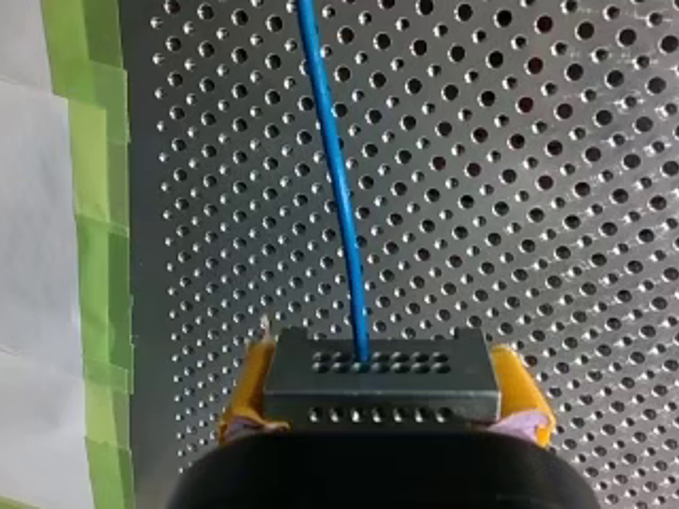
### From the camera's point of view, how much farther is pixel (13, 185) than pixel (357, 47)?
About 11.5 cm

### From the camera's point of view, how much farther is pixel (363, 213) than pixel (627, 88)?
About 7.7 cm

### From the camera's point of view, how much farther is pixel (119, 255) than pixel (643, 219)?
About 11.3 cm

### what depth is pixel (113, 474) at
About 58.2 cm

